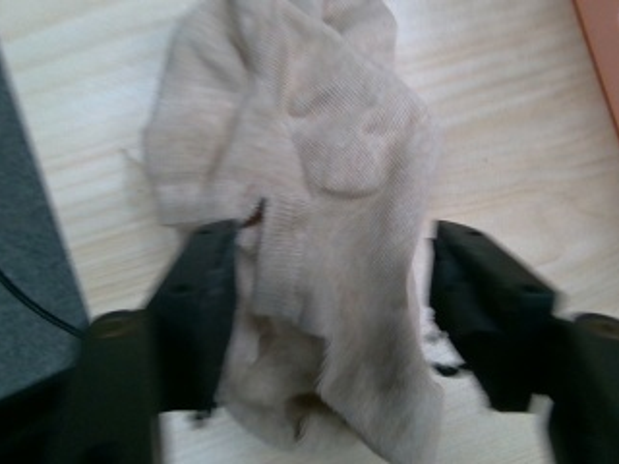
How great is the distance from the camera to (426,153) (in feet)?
0.377

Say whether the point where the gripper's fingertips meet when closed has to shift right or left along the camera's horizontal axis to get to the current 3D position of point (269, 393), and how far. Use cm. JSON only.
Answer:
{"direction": "left", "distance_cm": 1.8}

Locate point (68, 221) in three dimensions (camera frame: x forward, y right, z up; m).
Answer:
(0.147, -0.086, 0.004)

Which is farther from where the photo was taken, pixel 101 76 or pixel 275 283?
pixel 101 76

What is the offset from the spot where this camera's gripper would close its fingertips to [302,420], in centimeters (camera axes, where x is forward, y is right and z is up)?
(1.1, -0.9, -4.9)

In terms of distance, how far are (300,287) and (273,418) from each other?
47 mm

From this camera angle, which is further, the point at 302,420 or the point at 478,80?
the point at 478,80

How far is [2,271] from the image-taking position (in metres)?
0.741

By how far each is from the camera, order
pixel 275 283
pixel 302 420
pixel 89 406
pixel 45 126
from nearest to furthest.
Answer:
pixel 89 406 < pixel 275 283 < pixel 302 420 < pixel 45 126

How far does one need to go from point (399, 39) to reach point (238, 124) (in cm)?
8.1

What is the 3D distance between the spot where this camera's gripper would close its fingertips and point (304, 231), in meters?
0.015

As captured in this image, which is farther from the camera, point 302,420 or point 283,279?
point 302,420

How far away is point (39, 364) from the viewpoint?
75.1 cm

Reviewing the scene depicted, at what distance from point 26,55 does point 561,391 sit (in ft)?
0.601

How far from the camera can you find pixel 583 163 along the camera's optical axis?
0.162 metres

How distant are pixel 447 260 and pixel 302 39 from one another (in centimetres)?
7.4

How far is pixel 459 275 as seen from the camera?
9.1 cm

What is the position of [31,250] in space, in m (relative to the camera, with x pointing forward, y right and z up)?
(0.744, -0.503, -0.033)

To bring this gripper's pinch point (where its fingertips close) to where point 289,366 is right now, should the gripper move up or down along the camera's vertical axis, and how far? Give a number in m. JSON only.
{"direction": "down", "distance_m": 0.031}

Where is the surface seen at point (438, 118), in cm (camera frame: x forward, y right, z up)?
(15.7, 4.8, 4.2)

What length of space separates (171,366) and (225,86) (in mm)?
80

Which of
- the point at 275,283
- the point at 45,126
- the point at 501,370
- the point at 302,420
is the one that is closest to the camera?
the point at 501,370

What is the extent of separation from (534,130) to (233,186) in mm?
122

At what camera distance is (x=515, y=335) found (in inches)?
2.89

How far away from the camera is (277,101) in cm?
11.2

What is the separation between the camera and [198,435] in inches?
5.96

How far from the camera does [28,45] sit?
0.145 m
